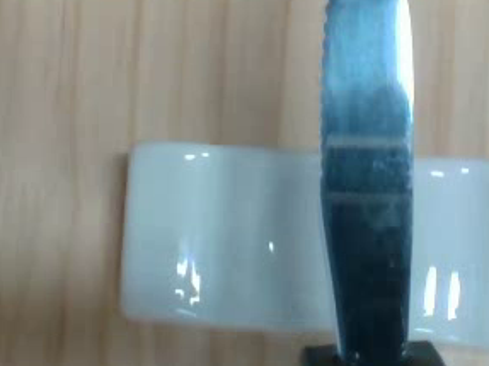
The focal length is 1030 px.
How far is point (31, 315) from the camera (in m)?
0.264
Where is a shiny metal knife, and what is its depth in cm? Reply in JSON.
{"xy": [367, 188], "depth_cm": 17.3}
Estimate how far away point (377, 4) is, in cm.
16.3
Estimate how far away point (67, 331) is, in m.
0.262
